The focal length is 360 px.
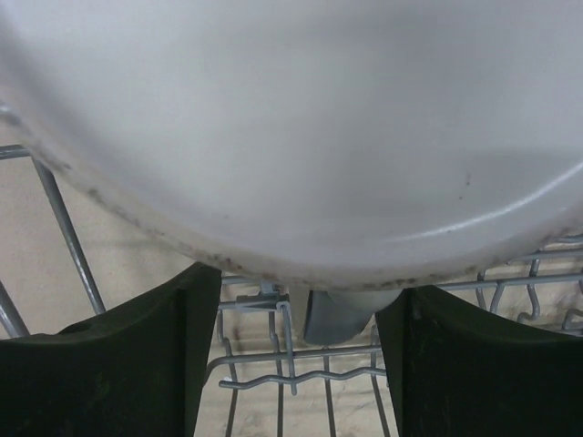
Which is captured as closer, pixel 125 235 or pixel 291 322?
pixel 125 235

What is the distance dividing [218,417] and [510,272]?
0.715ft

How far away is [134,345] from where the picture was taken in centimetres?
7.3

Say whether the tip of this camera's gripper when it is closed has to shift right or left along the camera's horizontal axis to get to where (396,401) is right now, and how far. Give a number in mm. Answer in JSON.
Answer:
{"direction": "right", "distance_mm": 33}

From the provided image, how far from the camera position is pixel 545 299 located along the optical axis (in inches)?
8.20

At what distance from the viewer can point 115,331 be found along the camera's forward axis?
0.073m

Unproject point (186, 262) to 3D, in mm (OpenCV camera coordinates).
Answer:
(-60, 21, 192)

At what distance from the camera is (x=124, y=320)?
0.082 metres

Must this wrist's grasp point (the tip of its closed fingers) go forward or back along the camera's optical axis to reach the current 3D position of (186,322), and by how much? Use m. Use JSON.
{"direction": "back", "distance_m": 0.045}

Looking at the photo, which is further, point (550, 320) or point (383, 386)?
point (383, 386)

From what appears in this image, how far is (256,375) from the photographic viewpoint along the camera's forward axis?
236mm

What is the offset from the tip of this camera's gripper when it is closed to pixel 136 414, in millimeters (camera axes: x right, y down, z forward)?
(-33, 25, -74)

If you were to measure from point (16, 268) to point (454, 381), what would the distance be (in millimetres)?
222

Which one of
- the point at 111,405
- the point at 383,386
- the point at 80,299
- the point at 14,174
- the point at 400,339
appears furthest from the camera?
the point at 383,386

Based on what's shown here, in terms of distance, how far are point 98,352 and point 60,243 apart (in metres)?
0.155

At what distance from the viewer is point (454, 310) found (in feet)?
0.282

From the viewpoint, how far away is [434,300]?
0.092 metres

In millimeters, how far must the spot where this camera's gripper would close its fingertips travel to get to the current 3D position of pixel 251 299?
63

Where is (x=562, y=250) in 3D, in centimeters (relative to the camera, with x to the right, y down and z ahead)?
(14.4, 1.5, 19.1)

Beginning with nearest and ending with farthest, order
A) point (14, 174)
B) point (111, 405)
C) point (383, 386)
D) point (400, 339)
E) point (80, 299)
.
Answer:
1. point (111, 405)
2. point (400, 339)
3. point (14, 174)
4. point (80, 299)
5. point (383, 386)

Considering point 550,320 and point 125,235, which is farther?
point 550,320

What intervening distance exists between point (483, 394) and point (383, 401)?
0.217m

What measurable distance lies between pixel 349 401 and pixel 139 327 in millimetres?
213

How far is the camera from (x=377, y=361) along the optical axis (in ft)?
0.758

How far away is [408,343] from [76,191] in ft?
0.539

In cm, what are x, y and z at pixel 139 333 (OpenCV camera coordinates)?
(-3.4, 2.4, 7.6)
